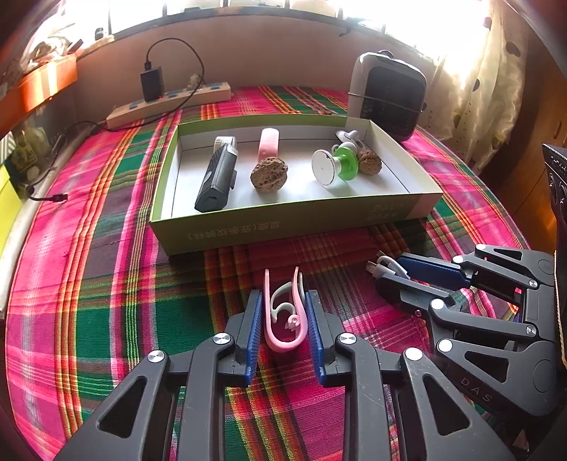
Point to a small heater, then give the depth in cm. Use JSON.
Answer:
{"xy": [387, 94], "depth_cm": 22.6}

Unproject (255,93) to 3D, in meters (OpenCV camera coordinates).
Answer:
(-0.058, -0.308, 0.380)

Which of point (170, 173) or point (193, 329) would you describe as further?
point (170, 173)

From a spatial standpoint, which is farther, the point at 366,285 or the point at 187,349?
the point at 366,285

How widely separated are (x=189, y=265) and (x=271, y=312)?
6.4 centimetres

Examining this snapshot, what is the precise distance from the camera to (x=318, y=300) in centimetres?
10.6

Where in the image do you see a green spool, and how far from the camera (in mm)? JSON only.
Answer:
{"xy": [333, 166], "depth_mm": 171}

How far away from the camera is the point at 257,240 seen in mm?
150

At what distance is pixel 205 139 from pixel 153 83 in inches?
9.55

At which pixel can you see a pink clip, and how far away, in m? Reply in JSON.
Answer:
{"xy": [301, 324], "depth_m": 0.110}

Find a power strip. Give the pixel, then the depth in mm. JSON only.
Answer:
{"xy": [170, 102], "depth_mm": 300}

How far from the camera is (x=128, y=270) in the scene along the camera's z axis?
0.421 ft

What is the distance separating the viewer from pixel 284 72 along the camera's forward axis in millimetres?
414

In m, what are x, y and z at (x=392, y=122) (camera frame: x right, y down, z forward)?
(0.159, -0.174, 0.256)

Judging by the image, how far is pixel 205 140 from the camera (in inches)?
8.39

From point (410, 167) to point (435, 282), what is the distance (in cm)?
13.4

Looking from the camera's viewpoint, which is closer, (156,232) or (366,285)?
(156,232)

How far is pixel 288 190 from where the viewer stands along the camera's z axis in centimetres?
18.6

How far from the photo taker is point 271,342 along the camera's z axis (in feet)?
0.34

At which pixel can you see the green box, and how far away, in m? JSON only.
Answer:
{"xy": [284, 223], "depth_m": 0.141}

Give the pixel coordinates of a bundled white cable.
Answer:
(385, 264)

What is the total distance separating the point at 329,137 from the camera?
0.25 metres

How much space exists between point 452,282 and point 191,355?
0.15 metres
